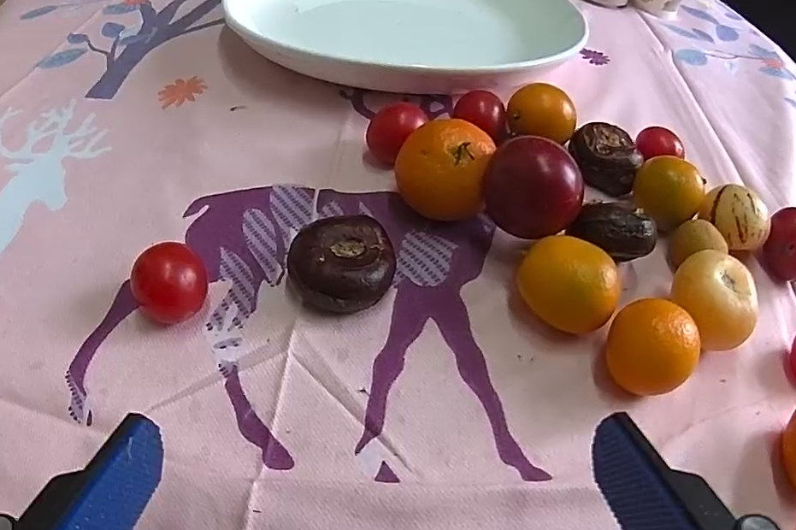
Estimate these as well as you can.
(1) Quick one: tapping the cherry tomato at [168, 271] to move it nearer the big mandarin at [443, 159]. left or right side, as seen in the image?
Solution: left
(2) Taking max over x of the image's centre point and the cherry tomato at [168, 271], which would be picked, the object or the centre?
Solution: the centre
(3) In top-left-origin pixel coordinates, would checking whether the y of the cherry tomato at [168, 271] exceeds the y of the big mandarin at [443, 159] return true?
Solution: yes
